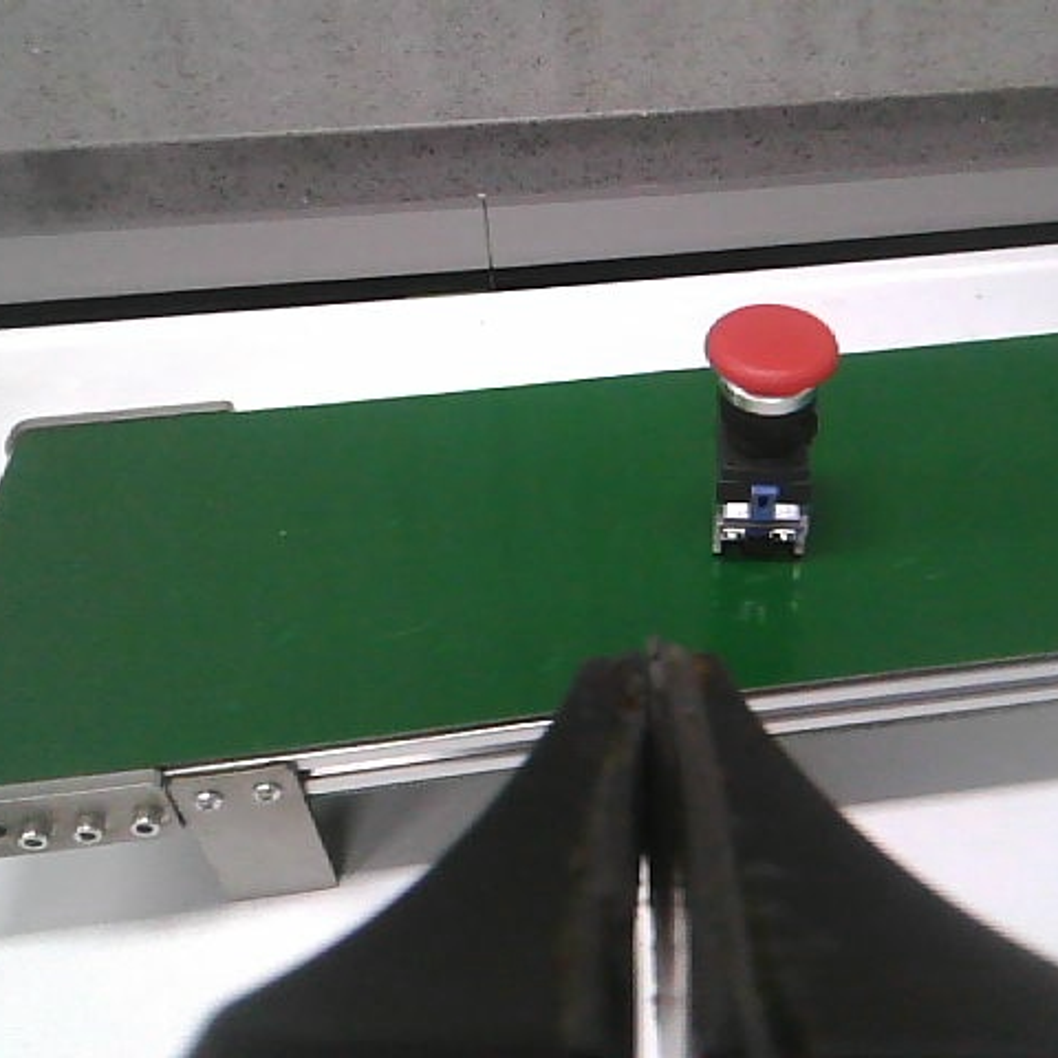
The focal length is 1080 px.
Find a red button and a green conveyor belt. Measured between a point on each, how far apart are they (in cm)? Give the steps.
Red button: at (774, 351), depth ~ 30.3 cm
Green conveyor belt: at (265, 583), depth ~ 34.1 cm
Difference in the image plane ~ 17.0 cm
Depth difference = 34.1 - 30.3 = 3.8 cm
Total distance = sqrt(difference in the image plane**2 + depth difference**2) = sqrt(17.0**2 + 3.8**2) = 17.4 cm
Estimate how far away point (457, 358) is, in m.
0.533
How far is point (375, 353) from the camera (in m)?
0.536
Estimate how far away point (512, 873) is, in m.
0.074
